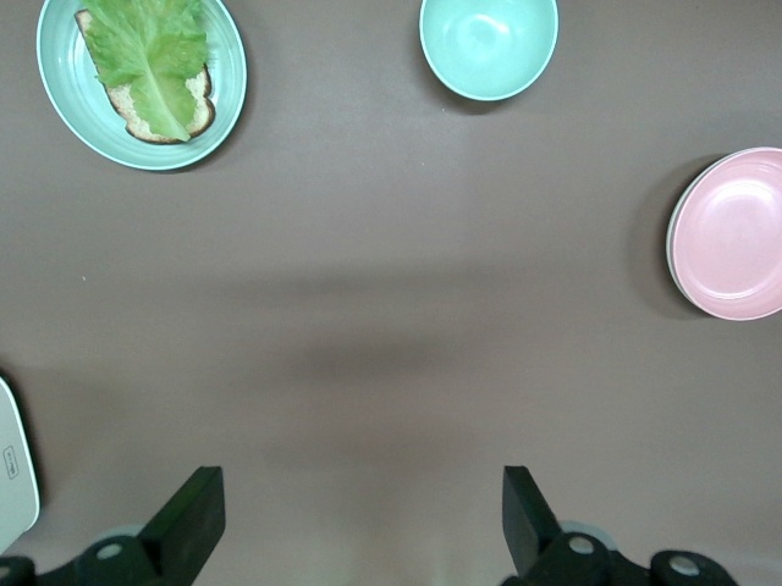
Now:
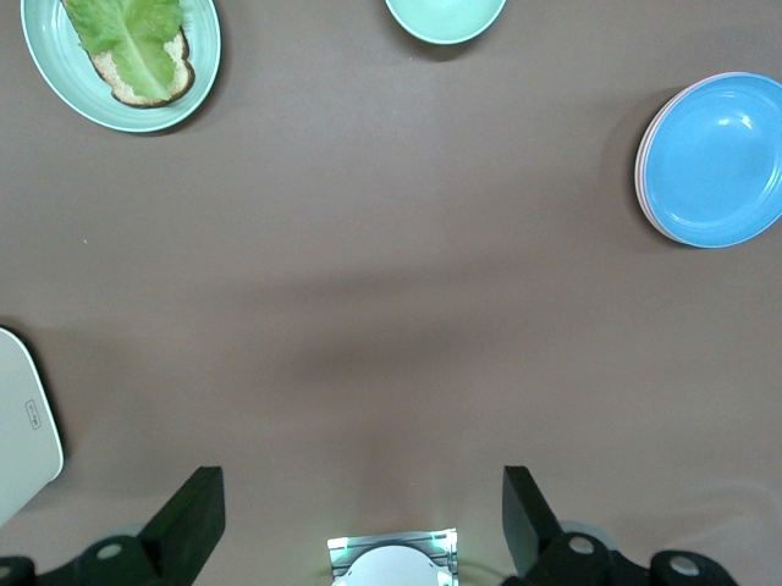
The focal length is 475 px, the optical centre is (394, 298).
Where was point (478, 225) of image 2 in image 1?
[501, 283]
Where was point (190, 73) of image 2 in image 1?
[210, 112]
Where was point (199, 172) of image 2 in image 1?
[212, 213]
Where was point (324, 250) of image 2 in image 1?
[339, 301]
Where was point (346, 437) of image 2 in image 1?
[348, 495]
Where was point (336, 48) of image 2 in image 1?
[366, 94]
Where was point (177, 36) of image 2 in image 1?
[201, 73]
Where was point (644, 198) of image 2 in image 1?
[673, 260]
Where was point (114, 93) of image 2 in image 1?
[128, 127]
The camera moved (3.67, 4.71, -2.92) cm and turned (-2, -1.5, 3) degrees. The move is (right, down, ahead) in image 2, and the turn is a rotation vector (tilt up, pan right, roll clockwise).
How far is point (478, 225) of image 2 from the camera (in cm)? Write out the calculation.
Match in image 1: (501, 283)
Lens distortion: small
Without the rotation = (501, 283) rotated by (2, 1.5, -3) degrees = (513, 260)
Parallax in x = 513 - 478 = 35 px
Pixels from centre = 513 - 394 = 119 px
Depth = (focal length * move right - pixels from centre * move ahead) / parallax = (475 * 3.67 - 119 * (-2.92)) / 35 = (1743.25 - (-347.48)) / 35 = 2090.73 / 35 = 59.7 cm
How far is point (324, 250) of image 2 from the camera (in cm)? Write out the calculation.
Match in image 1: (339, 301)
Lens distortion: small
Without the rotation = (339, 301) rotated by (2, 1.5, -3) degrees = (351, 287)
Parallax in y = 287 - 250 = 37 px
Pixels from centre = 287 - 298 = -11 px
Depth = (focal length * move down - pixels from centre * move ahead) / parallax = (475 * 4.71 - (-11) * (-2.92)) / 37 = (2237.25 - 32.12) / 37 = 2205.13 / 37 = 59.6 cm
